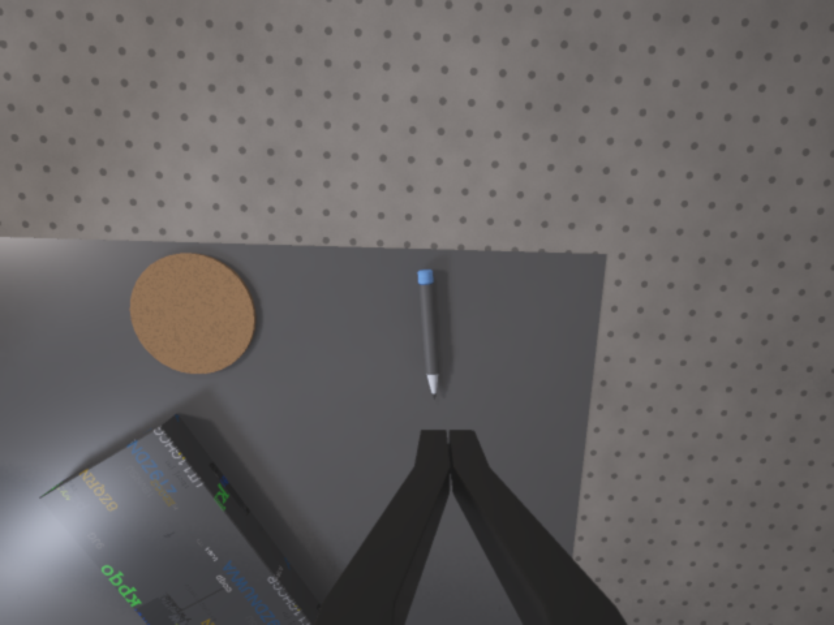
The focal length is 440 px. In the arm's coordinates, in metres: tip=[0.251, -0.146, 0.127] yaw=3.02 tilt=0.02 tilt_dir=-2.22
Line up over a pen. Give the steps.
Pen: at (429, 327)
Going straight down, the gripper lands at: (432, 338)
Offset right in the image ≈ -0.003 m
Offset up in the image ≈ 0.008 m
Image right, in the arm's axes = (cos(yaw), sin(yaw)) = (cos(3.02), sin(3.02)) = (-0.993, 0.121)
Image up, in the arm's axes = (-sin(yaw), cos(yaw)) = (-0.121, -0.993)
Move = offset right · image right + offset up · image up = -0.003 · (-0.993, 0.121) + 0.008 · (-0.121, -0.993) = (0.002, -0.008) m
New position = tip + move = (0.251, -0.146) + (0.002, -0.008) = (0.253, -0.154) m
Distance to move = √(0.002² + (-0.008)²) = 0.008 m
Lined up already (within 0.02 m)? 0.008 < 0.02, so yes
